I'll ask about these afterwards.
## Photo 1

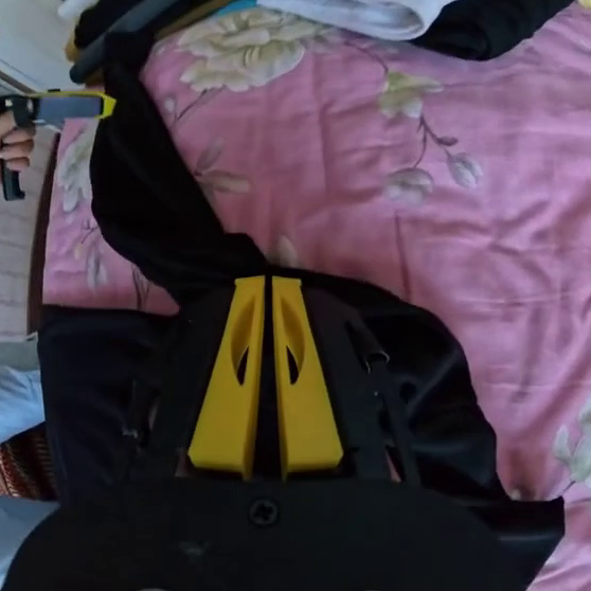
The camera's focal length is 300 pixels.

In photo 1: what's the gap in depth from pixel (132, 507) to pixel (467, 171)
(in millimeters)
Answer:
The extra depth of pixel (467, 171) over pixel (132, 507) is 103 mm.
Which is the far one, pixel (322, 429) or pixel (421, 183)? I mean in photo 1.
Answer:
Between pixel (322, 429) and pixel (421, 183), the more distant from the lens is pixel (421, 183).
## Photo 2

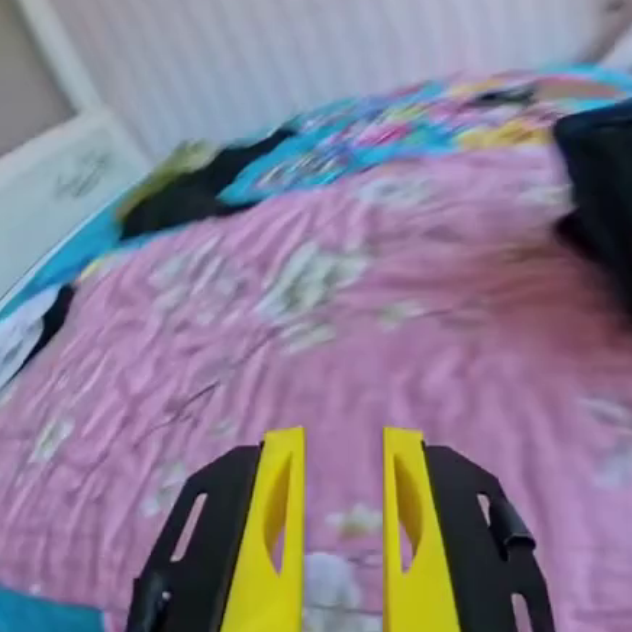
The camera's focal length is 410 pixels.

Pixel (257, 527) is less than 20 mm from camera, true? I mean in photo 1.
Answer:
No.
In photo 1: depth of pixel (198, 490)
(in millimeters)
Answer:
In camera coordinates, pixel (198, 490) has a depth of 48 mm.
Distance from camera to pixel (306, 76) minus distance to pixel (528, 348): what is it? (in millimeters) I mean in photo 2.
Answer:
Relative to the camera, pixel (306, 76) is deeper than pixel (528, 348) by 1569 mm.
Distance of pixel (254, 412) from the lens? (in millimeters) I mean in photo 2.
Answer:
Pixel (254, 412) is at a depth of 453 mm.
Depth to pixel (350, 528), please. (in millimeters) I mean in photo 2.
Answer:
The z-distance from the camera to pixel (350, 528) is 298 mm.
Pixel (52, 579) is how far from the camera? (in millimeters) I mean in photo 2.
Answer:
Looking through the camera, pixel (52, 579) is about 373 mm away.
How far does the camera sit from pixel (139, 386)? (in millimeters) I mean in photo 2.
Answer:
Seen from the camera, pixel (139, 386) lies at a depth of 604 mm.
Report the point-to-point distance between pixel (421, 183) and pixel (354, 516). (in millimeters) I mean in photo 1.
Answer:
The distance of pixel (421, 183) from pixel (354, 516) is about 157 mm.
